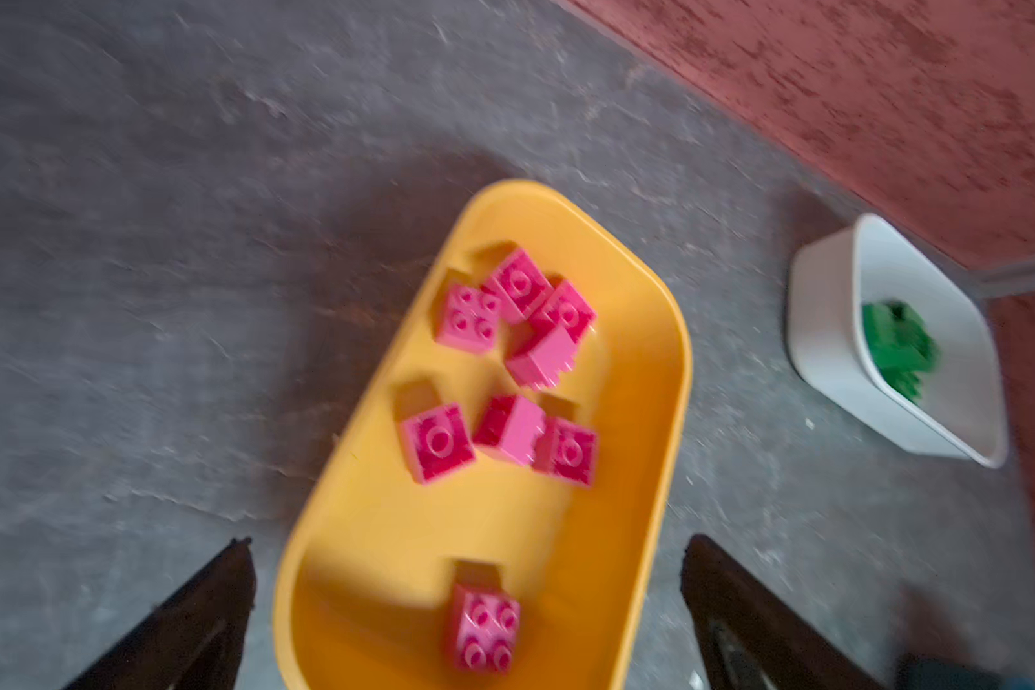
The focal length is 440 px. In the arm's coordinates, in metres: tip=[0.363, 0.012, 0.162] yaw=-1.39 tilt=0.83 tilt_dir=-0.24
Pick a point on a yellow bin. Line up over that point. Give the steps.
Yellow bin: at (385, 538)
Where the gripper would land: (348, 496)
Gap right in the picture ≈ 0.021 m
Gap up in the picture ≈ -0.020 m
Picture right, in the arm's axes = (cos(yaw), sin(yaw)) = (cos(-1.39), sin(-1.39)) = (0.180, -0.984)
Picture up, in the arm's axes = (-sin(yaw), cos(yaw)) = (0.984, 0.180)
Move = gap right × picture right + gap up × picture up = 0.021 × (0.180, -0.984) + (-0.020) × (0.984, 0.180) = (-0.016, -0.024) m
Target = tip + move = (0.363, 0.012) + (-0.016, -0.024) = (0.347, -0.012) m
Distance to move = √((-0.016)² + (-0.024)²) = 0.029 m
Lined up before moving (within 0.02 m)? 0.029 ≥ 0.02, so no
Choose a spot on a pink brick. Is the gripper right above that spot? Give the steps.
Pink brick: at (437, 444)
Where the gripper would land: (348, 496)
Gap right in the picture ≈ 0.042 m
Gap up in the picture ≈ 0.024 m
Picture right, in the arm's axes = (cos(yaw), sin(yaw)) = (cos(-1.39), sin(-1.39)) = (0.180, -0.984)
Picture up, in the arm's axes = (-sin(yaw), cos(yaw)) = (0.984, 0.180)
Move = gap right × picture right + gap up × picture up = 0.042 × (0.180, -0.984) + 0.024 × (0.984, 0.180) = (0.031, -0.037) m
Target = tip + move = (0.363, 0.012) + (0.031, -0.037) = (0.394, -0.025) m
Distance to move = √(0.031² + (-0.037)²) = 0.048 m
Lined up (within 0.02 m)? 0.048 ≥ 0.02, so no
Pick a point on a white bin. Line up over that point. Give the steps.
White bin: at (824, 334)
Where the gripper would land: (348, 496)
Gap right in the picture ≈ 0.393 m
Gap up in the picture ≈ 0.106 m
Picture right, in the arm's axes = (cos(yaw), sin(yaw)) = (cos(-1.39), sin(-1.39)) = (0.180, -0.984)
Picture up, in the arm's axes = (-sin(yaw), cos(yaw)) = (0.984, 0.180)
Move = gap right × picture right + gap up × picture up = 0.393 × (0.180, -0.984) + 0.106 × (0.984, 0.180) = (0.175, -0.368) m
Target = tip + move = (0.363, 0.012) + (0.175, -0.368) = (0.538, -0.356) m
Distance to move = √(0.175² + (-0.368)²) = 0.407 m
Lined up before moving (within 0.02 m)? 0.407 ≥ 0.02, so no
